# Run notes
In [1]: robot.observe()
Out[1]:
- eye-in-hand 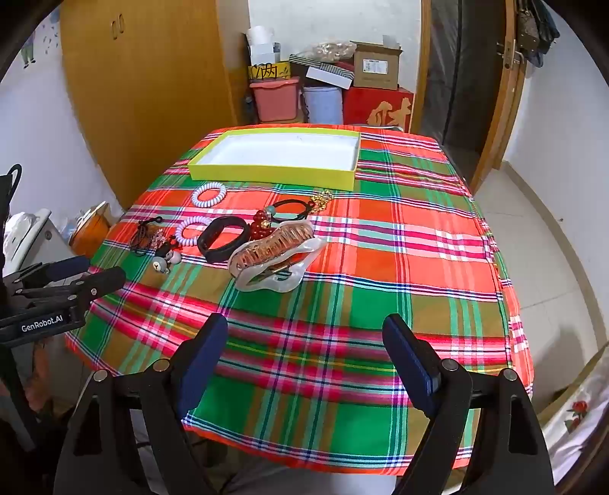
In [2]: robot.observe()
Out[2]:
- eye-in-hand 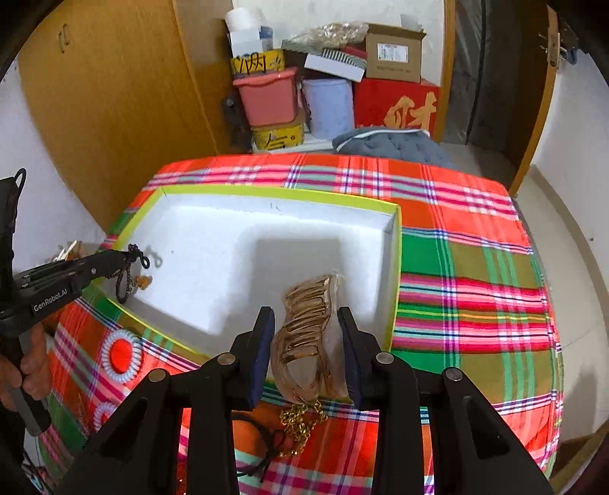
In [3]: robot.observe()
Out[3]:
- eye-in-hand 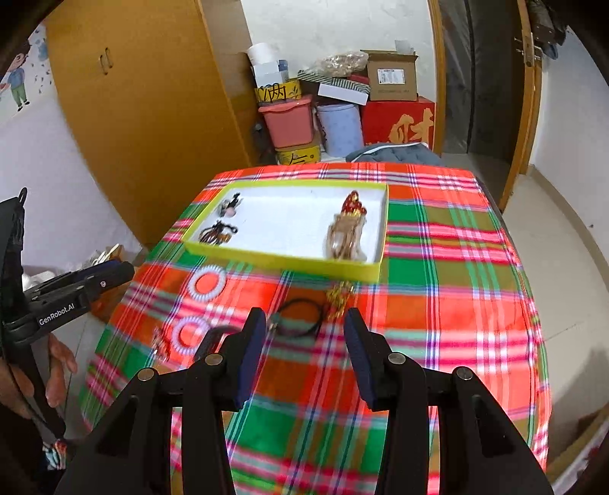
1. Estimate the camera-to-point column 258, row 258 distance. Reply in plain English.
Close to 280mm.
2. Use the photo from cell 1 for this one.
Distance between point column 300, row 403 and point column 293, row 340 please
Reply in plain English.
That's roughly 55mm.
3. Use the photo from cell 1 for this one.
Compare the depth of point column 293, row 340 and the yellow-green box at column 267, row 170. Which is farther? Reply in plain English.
It's the yellow-green box at column 267, row 170.
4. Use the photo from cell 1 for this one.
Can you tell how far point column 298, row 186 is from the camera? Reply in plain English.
Point column 298, row 186 sits about 329mm away.
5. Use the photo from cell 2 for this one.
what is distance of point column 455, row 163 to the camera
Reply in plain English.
I'd estimate 1138mm.
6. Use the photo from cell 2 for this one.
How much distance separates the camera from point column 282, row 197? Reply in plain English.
216mm, roughly.
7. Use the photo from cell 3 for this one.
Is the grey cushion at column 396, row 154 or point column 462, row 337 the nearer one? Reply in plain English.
point column 462, row 337
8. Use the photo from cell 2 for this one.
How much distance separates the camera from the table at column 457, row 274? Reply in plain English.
Roughly 173mm from the viewpoint.
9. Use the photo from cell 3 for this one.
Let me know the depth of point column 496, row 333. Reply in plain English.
Looks like 171mm.
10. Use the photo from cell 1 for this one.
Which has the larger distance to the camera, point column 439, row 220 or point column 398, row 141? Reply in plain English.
It would be point column 398, row 141.
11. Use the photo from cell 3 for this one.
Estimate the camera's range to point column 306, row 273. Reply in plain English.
Roughly 273mm.
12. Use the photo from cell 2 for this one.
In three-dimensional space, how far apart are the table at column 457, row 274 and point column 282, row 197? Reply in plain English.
Roughly 176mm.
